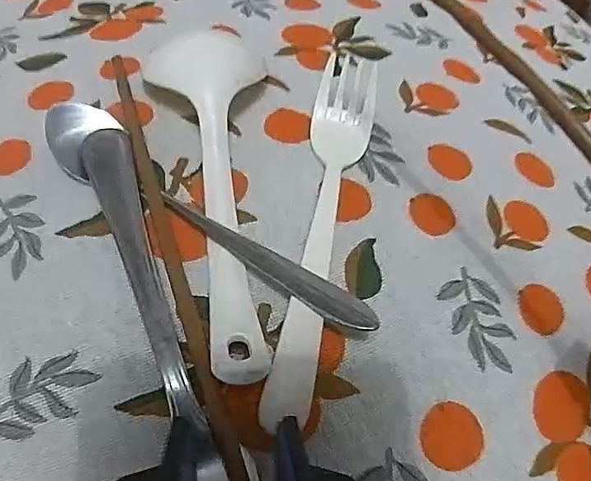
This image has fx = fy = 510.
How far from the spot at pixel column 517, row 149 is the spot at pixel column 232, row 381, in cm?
Approximately 17.0 centimeters.

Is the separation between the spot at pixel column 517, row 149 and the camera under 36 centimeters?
Yes.

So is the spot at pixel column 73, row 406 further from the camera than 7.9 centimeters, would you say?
Yes.

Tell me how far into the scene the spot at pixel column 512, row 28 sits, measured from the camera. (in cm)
Approximately 29.9 centimeters.

